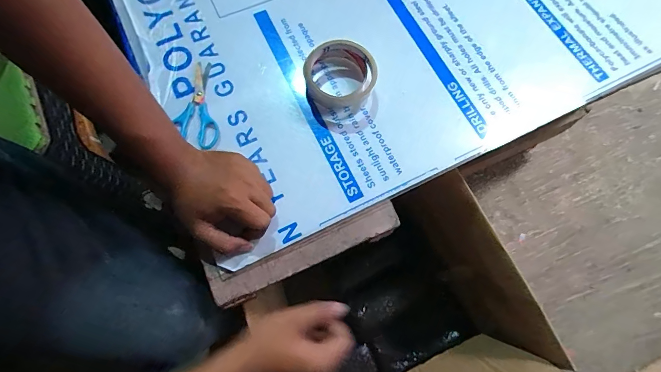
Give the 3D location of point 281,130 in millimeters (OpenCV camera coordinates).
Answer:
(-62, -71, 442)

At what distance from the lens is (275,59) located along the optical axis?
0.468 m

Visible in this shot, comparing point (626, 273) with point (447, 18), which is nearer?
point (447, 18)

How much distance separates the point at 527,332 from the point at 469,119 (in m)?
0.315

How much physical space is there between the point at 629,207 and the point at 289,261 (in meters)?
0.958

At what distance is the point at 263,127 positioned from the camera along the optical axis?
44.2 centimetres

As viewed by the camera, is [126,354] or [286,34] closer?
[126,354]

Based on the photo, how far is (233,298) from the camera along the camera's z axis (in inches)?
15.03

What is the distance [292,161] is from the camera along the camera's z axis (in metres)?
0.431

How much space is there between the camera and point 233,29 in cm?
48.2

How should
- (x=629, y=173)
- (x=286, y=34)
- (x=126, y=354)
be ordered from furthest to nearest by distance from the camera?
1. (x=629, y=173)
2. (x=286, y=34)
3. (x=126, y=354)

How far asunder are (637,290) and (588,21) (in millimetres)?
702

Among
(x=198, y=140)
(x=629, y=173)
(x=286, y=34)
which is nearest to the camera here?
(x=198, y=140)

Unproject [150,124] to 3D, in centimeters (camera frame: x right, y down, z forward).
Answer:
(-17.5, -6.0, 33.9)

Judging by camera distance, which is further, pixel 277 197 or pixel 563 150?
pixel 563 150

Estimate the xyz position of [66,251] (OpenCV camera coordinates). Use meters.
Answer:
(-0.269, 0.067, 0.357)

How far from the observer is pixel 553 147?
3.112 feet

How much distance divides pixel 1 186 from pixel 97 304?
164 mm

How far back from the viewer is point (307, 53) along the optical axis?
1.558ft

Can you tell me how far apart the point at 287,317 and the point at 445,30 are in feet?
1.409

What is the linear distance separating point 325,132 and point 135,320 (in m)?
0.293

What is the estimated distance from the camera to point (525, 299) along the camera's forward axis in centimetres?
46.2

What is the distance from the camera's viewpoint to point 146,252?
40.2 cm
